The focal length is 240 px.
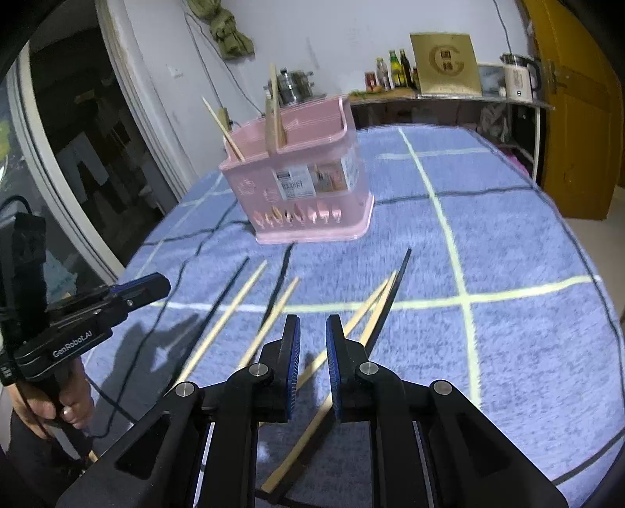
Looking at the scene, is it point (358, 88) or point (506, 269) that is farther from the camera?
point (358, 88)

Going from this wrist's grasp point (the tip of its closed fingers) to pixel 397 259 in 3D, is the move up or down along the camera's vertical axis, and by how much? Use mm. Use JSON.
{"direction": "up", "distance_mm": 39}

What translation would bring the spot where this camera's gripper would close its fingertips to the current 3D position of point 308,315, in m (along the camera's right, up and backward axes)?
(-0.003, -0.008, -0.070)

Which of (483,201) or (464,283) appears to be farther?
(483,201)

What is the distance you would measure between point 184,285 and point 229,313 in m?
0.11

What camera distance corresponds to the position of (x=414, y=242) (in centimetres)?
21.8

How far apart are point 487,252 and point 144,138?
5.088 feet

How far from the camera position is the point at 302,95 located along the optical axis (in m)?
1.11

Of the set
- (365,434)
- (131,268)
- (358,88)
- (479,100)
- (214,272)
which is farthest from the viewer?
(358,88)

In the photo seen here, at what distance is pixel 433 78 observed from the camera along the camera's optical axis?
2.398 ft

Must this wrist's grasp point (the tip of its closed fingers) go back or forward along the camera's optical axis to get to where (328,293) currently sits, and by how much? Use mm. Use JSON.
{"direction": "forward", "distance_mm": 80}

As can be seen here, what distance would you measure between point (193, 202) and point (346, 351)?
58.1 cm

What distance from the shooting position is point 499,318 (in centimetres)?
13.5

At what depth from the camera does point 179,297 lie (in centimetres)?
27.5

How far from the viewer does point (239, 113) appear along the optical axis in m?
1.34

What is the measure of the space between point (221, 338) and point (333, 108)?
27.8 centimetres

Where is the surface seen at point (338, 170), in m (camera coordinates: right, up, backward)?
(0.025, 0.084, -0.207)

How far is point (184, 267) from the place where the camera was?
1.057ft

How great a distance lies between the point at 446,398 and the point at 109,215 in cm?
375.6

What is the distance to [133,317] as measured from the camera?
11.04 inches

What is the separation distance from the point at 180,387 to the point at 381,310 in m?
0.15

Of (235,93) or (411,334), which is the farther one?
(235,93)

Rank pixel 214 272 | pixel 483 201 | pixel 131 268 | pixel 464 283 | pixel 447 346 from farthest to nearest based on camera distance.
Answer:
1. pixel 131 268
2. pixel 214 272
3. pixel 483 201
4. pixel 464 283
5. pixel 447 346

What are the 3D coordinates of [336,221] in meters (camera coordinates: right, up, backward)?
(0.027, 0.043, -0.251)

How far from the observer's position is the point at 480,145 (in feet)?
1.09

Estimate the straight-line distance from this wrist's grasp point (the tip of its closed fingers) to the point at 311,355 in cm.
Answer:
5.4

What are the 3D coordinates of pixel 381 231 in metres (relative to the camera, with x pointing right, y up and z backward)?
(0.074, 0.032, -0.243)
